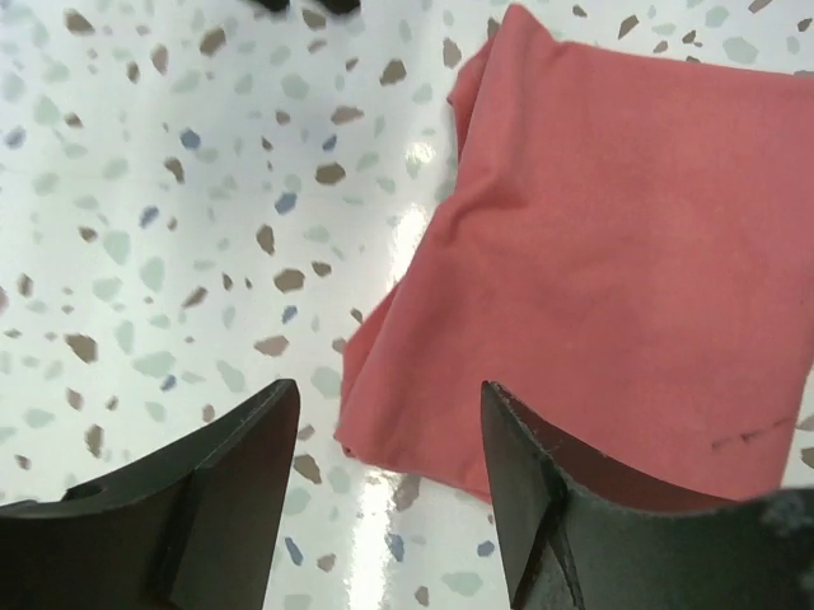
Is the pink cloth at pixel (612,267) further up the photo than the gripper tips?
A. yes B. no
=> A.
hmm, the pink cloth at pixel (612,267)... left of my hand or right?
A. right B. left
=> A.
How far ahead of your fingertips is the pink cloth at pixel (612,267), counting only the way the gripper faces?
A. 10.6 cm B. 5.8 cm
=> A.
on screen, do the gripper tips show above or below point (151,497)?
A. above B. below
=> A.
